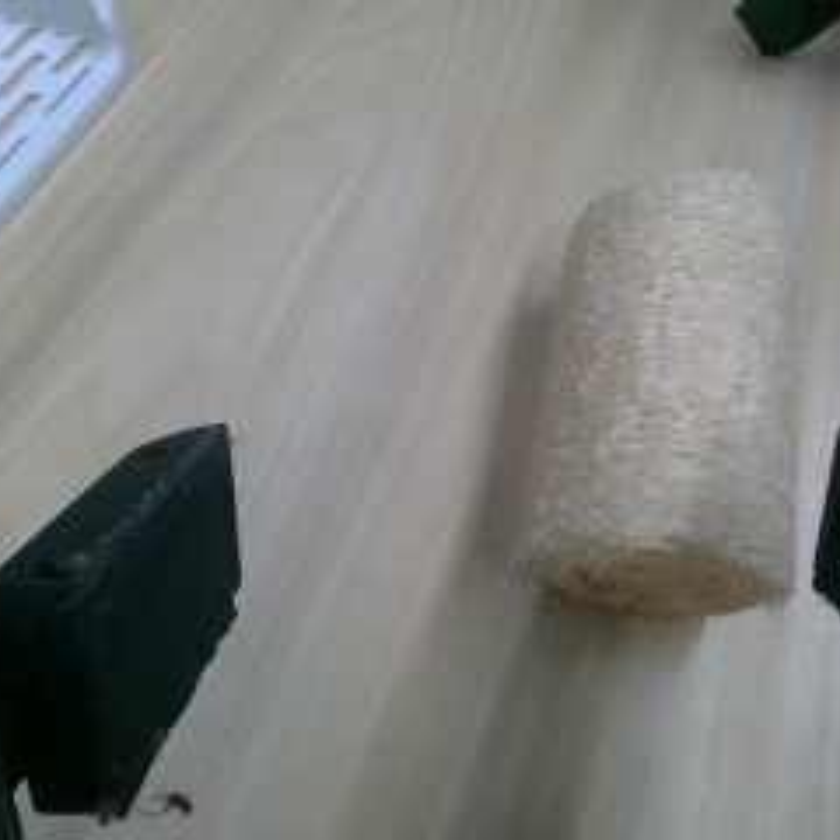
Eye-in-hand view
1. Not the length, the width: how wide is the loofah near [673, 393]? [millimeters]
44
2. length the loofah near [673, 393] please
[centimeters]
8.3
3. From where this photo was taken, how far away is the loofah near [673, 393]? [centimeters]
12.6
